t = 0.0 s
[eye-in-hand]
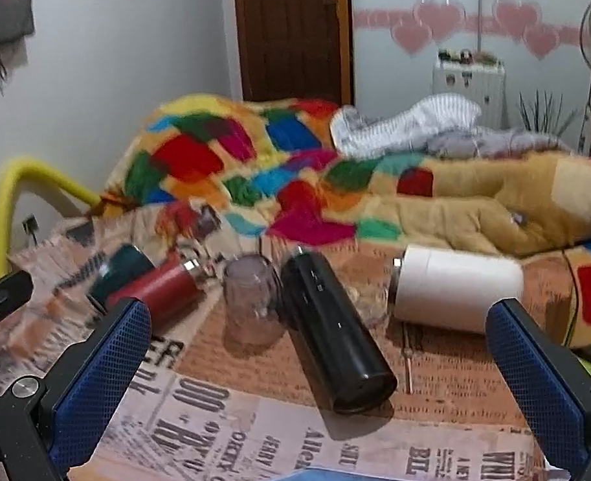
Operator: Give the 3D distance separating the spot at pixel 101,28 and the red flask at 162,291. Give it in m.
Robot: About 1.68 meters apart.
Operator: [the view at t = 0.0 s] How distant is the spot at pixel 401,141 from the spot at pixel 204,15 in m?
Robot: Straight line: 2.15 meters.
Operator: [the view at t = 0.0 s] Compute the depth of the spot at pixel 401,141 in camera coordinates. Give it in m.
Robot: Roughly 0.98 meters.
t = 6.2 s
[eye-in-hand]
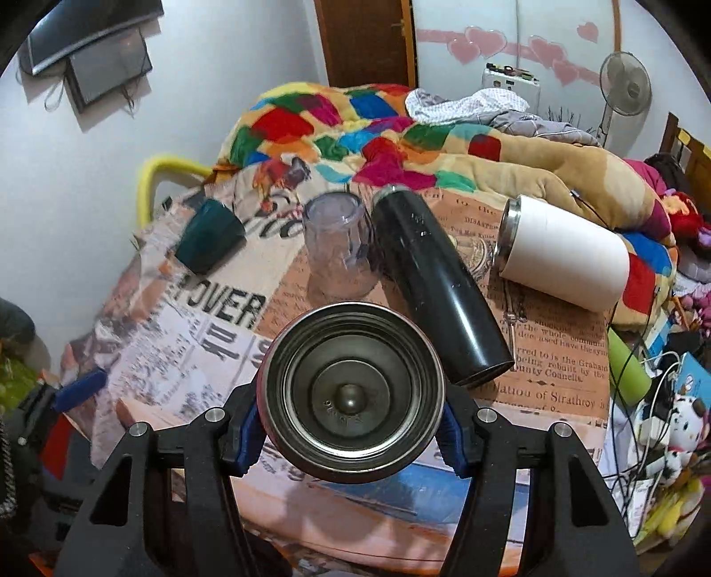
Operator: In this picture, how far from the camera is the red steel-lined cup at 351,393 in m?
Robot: Depth: 0.08 meters.
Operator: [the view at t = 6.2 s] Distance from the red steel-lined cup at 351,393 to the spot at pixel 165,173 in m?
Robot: roughly 1.49 meters
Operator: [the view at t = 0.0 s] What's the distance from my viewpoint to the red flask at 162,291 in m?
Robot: It's roughly 0.46 meters from the lens.
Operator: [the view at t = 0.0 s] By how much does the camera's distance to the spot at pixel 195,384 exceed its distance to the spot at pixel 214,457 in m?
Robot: Just about 0.07 meters.
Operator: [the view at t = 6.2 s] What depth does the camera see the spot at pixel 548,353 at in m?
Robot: The depth is 0.20 meters.
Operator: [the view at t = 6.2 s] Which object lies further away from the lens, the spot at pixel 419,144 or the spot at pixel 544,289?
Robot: The spot at pixel 419,144 is further away.
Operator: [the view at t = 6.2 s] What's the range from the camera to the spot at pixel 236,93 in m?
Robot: The depth is 1.34 meters.
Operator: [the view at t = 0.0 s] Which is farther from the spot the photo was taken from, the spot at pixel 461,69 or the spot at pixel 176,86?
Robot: That's the spot at pixel 176,86.
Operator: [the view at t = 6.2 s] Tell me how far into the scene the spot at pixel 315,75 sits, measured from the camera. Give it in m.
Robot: Maybe 2.08 meters.
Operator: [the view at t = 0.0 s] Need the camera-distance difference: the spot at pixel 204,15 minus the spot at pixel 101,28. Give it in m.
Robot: Depth difference is 0.89 meters.
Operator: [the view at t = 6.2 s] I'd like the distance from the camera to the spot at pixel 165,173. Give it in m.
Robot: I'd estimate 1.07 meters.
